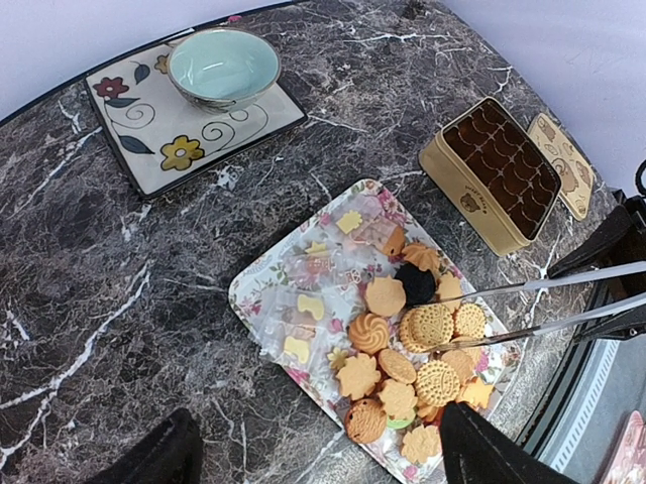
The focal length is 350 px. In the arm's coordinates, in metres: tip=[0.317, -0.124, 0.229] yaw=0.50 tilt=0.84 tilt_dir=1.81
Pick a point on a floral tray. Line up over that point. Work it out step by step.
Floral tray: pixel (265, 274)
Going straight down, the gripper lands at: (253, 394)
Offset right in the image ~ 0.008 m
Offset up in the image ~ 0.111 m
Image right, in the arm's axes = (cos(yaw), sin(yaw)) = (cos(0.50), sin(0.50)) = (0.878, 0.479)
Image up, in the arm's axes = (-sin(yaw), cos(yaw)) = (-0.479, 0.878)
Move = offset right * image right + offset up * image up = 0.008 * (0.878, 0.479) + 0.111 * (-0.479, 0.878) = (-0.046, 0.101) m
Target = tip + move = (0.317, -0.124) + (-0.046, 0.101) = (0.271, -0.023) m
Length of the move = sqrt((-0.046)**2 + 0.101**2) = 0.111 m
Lined up already (within 0.02 m)? 0.111 >= 0.02, so no
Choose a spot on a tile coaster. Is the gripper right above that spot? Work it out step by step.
Tile coaster: pixel (165, 140)
Going straight down, the gripper lands at: (253, 394)
Offset right in the image ~ -0.112 m
Offset up in the image ~ 0.247 m
Image right, in the arm's axes = (cos(yaw), sin(yaw)) = (cos(0.50), sin(0.50)) = (0.878, 0.479)
Image up, in the arm's axes = (-sin(yaw), cos(yaw)) = (-0.479, 0.878)
Move = offset right * image right + offset up * image up = -0.112 * (0.878, 0.479) + 0.247 * (-0.479, 0.878) = (-0.217, 0.163) m
Target = tip + move = (0.317, -0.124) + (-0.217, 0.163) = (0.100, 0.039) m
Length of the move = sqrt((-0.217)**2 + 0.163**2) = 0.271 m
Lined up (within 0.02 m)? 0.271 >= 0.02, so no
